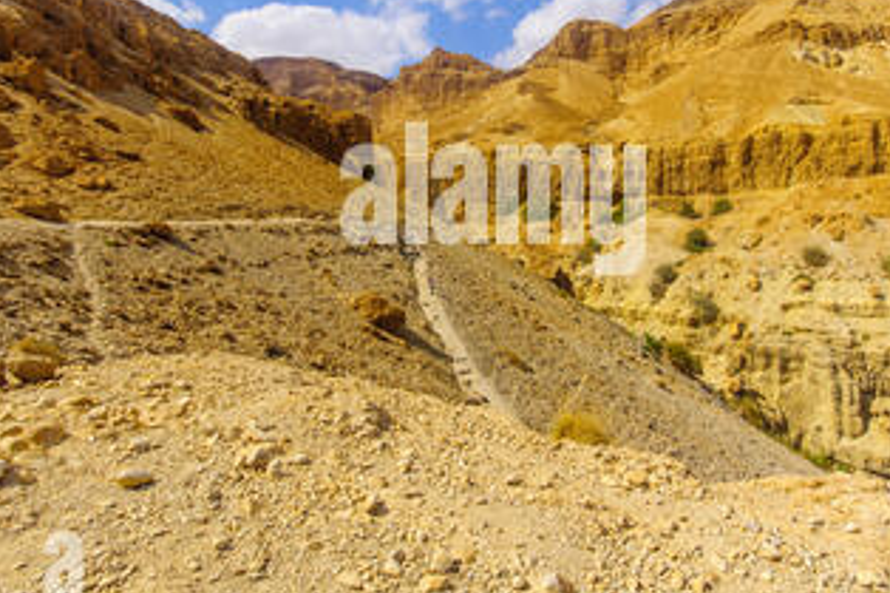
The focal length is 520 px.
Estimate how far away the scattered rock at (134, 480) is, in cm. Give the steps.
Opposite edges: (113, 479), (156, 479)
Real size ~ 37.1 cm
Apparent size = 156 - 113 = 43 px
Depth = focal length * real size / apparent size = 520 * 37.1 / 43 = 448.7 cm
